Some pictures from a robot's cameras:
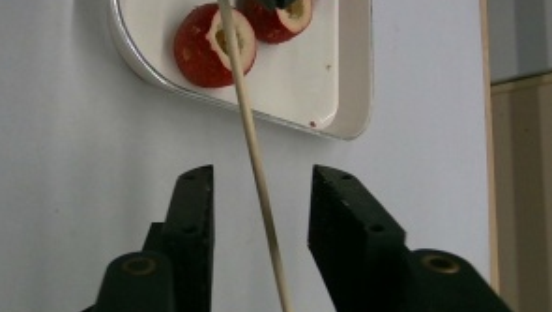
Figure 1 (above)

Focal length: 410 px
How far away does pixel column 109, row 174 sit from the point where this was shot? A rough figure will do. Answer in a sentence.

Pixel column 109, row 174 has a depth from the camera of 0.13 metres.

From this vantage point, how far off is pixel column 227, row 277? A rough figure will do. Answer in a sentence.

Pixel column 227, row 277 has a depth from the camera of 0.17 metres.

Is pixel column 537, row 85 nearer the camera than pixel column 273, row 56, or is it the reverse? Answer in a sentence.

Between pixel column 537, row 85 and pixel column 273, row 56, the one closer to the camera is pixel column 273, row 56.

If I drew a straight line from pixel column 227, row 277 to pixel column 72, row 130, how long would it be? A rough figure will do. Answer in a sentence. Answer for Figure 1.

Going straight from pixel column 227, row 277 to pixel column 72, row 130 covers 0.08 metres.

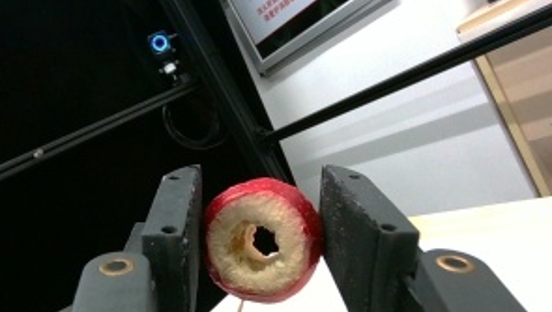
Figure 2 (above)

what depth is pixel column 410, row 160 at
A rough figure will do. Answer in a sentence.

Measured from the camera, pixel column 410, row 160 is 1.61 metres away.

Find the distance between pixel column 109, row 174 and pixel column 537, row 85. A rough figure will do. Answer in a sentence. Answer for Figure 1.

From pixel column 109, row 174 to pixel column 537, row 85 it is 1.55 metres.

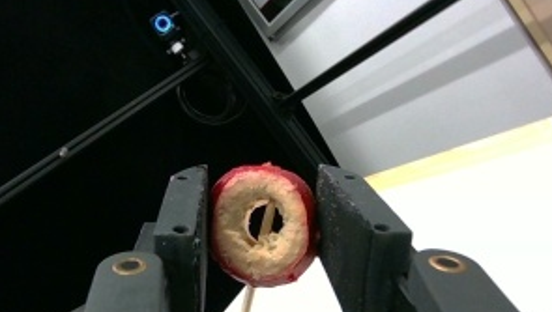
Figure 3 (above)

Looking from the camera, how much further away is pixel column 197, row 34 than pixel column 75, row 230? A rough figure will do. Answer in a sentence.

From the viewpoint, pixel column 197, row 34 is farther than pixel column 75, row 230 by approximately 0.32 metres.

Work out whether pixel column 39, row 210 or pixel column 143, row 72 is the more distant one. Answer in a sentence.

Comparing pixel column 143, row 72 and pixel column 39, row 210, the more distant object is pixel column 143, row 72.

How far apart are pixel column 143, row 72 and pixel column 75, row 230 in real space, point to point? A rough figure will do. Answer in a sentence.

The distance from pixel column 143, row 72 to pixel column 75, row 230 is 0.60 metres.

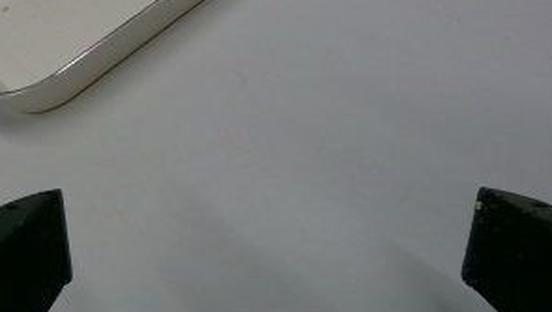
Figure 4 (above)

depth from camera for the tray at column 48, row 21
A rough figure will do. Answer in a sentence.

From where the picture was taken, the tray at column 48, row 21 is about 0.21 metres away.

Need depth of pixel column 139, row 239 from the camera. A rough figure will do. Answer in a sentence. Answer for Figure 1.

Relative to the camera, pixel column 139, row 239 sits at a depth of 0.14 metres.

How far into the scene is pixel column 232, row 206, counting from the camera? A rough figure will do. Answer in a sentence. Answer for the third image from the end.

Pixel column 232, row 206 appears at a camera distance of 0.09 metres.

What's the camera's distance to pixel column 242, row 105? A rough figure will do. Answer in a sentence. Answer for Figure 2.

The estimated depth of pixel column 242, row 105 from the camera is 1.57 metres.

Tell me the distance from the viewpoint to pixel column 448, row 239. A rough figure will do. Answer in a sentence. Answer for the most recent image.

The distance between the lens and pixel column 448, row 239 is 0.12 metres.

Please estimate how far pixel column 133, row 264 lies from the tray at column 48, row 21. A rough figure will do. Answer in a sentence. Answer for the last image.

Measured point to point, pixel column 133, row 264 and the tray at column 48, row 21 are 0.15 metres apart.

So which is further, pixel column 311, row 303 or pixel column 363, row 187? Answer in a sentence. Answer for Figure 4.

Of pixel column 311, row 303 and pixel column 363, row 187, the more distant from the viewpoint is pixel column 363, row 187.

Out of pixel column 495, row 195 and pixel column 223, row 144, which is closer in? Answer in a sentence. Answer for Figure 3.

Of pixel column 495, row 195 and pixel column 223, row 144, the lower depth value goes to pixel column 495, row 195.

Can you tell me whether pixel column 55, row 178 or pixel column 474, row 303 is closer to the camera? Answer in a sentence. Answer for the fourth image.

Between pixel column 55, row 178 and pixel column 474, row 303, the lens is nearest to pixel column 474, row 303.

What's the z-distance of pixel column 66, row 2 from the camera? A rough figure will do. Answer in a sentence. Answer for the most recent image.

From the lens, pixel column 66, row 2 is about 0.21 metres away.

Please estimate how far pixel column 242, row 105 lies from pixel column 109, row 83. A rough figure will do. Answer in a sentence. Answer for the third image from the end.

Pixel column 242, row 105 and pixel column 109, row 83 are 0.49 metres apart.

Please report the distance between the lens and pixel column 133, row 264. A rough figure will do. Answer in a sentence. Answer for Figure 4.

The distance from the camera to pixel column 133, row 264 comes out to 0.12 metres.

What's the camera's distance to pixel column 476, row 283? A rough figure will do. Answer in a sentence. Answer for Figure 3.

The depth of pixel column 476, row 283 is 0.07 metres.

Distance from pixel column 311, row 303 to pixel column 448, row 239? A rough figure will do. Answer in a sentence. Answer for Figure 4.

A string stretched from pixel column 448, row 239 to pixel column 311, row 303 would measure 0.04 metres.

